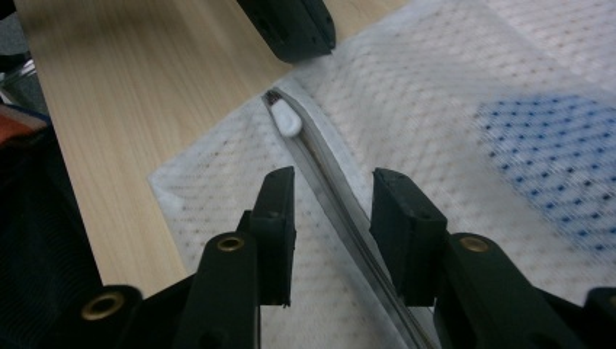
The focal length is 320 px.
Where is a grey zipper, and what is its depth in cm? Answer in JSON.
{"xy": [307, 146], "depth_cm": 15.0}
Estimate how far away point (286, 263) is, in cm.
7.5
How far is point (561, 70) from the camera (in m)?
0.141
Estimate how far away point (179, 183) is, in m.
0.156
